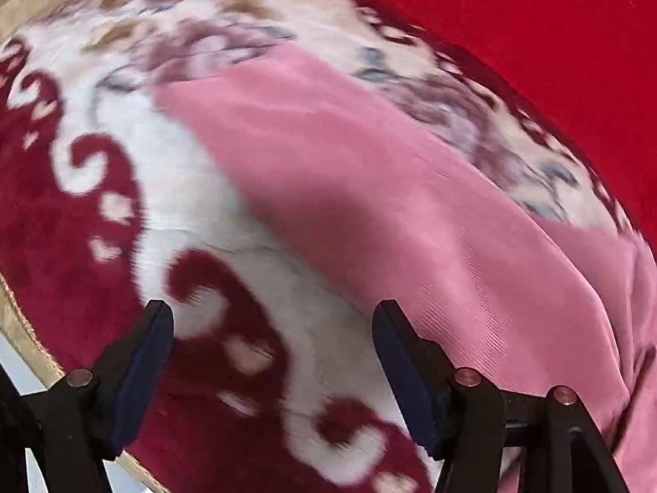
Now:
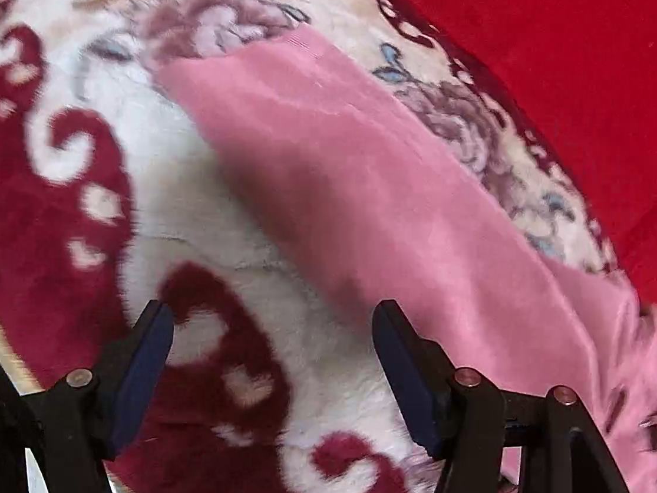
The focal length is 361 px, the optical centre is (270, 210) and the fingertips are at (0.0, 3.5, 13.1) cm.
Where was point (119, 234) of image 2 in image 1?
[131, 230]
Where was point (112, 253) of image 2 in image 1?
[126, 246]
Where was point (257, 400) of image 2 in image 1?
[260, 368]
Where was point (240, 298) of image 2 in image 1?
[240, 276]
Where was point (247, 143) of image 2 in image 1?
[237, 145]
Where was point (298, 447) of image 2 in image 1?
[302, 414]
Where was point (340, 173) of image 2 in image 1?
[323, 161]
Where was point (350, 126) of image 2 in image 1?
[331, 121]
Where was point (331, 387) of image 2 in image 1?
[331, 355]
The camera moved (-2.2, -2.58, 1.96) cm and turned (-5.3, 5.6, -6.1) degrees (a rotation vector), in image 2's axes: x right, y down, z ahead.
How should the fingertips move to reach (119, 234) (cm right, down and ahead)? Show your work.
Same point in image 1: (131, 230)
Lens distortion: small
Corrected for the turn = (131, 230) rotated by (5.3, -5.6, 6.1) degrees = (89, 179)
Shift in y = 179 - 234 = -55 px
Pixels from centre = 179 - 210 = -31 px
Depth = (focal length * move down - pixels from centre * move ahead) / shift = (361 * (-2.58) - (-31) * 1.96) / (-55) = (-931.38 - (-60.76)) / (-55) = -870.62 / (-55) = 15.8 cm
Right of the camera ≈ -7.1 cm
Down from the camera ≈ 1.1 cm
From the fingertips = (right, down, depth) - fingertips = (-7.1, 1.1, 15.8) - (0.0, 3.5, 13.1) = (-7.1, -2.4, 2.7) cm
Between the fingers? no
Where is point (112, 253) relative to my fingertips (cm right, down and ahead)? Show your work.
Same point in image 1: (126, 246)
Lens distortion: small
Corrected for the turn = (126, 246) rotated by (5.3, -5.6, 6.1) degrees = (82, 195)
Shift in y = 195 - 253 = -58 px
Pixels from centre = 195 - 210 = -15 px
Depth = (focal length * move down - pixels from centre * move ahead) / shift = (361 * (-2.58) - (-15) * 1.96) / (-58) = (-931.38 - (-29.4)) / (-58) = -901.98 / (-58) = 15.6 cm
Right of the camera ≈ -7.4 cm
Down from the camera ≈ 2.0 cm
From the fingertips = (right, down, depth) - fingertips = (-7.4, 2.0, 15.6) - (0.0, 3.5, 13.1) = (-7.4, -1.5, 2.5) cm
Between the fingers? no
